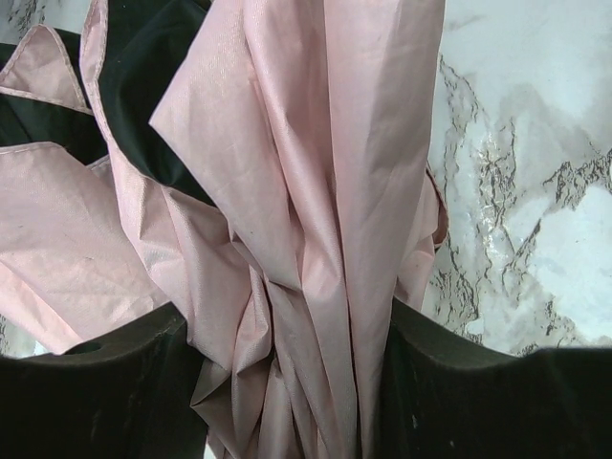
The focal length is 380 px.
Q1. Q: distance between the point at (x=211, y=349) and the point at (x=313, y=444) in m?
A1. 0.035 metres

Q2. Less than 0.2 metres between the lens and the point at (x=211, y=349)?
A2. yes

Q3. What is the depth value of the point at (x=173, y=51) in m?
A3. 0.090 metres

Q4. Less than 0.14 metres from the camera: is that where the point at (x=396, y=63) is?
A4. yes

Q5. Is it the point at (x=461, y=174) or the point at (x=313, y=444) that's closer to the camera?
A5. the point at (x=313, y=444)

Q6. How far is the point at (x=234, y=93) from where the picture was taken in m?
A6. 0.072 metres

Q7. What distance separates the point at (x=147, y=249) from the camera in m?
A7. 0.091 metres

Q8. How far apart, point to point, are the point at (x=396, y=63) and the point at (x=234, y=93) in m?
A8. 0.031 metres

